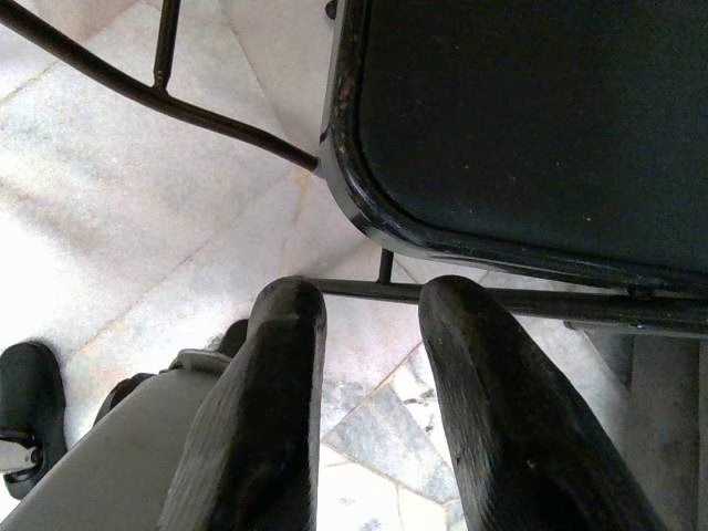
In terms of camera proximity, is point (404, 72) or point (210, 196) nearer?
point (404, 72)

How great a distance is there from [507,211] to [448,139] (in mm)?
50

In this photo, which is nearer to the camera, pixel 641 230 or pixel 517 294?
pixel 641 230

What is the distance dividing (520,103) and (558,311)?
15.8cm

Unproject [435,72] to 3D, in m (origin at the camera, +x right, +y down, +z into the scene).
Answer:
(0.043, -0.101, 0.239)

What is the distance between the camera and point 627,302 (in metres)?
0.282

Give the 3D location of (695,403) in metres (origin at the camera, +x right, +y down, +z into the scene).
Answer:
(0.388, 0.162, 0.507)

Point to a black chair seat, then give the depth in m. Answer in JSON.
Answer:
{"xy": [531, 123], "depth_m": 0.242}

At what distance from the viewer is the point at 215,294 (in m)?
0.613

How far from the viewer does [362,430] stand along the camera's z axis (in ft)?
2.070

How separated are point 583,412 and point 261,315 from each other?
0.055 m

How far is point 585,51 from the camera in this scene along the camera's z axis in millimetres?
246

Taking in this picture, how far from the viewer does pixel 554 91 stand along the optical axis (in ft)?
0.799

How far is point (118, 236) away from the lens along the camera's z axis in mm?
605

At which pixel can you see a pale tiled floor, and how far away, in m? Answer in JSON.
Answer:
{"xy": [145, 231], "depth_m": 0.608}

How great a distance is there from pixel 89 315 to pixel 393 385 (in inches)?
16.74

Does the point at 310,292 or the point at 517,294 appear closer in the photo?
the point at 310,292

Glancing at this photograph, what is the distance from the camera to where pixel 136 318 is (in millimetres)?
600

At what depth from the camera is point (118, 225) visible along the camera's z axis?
1.988 feet
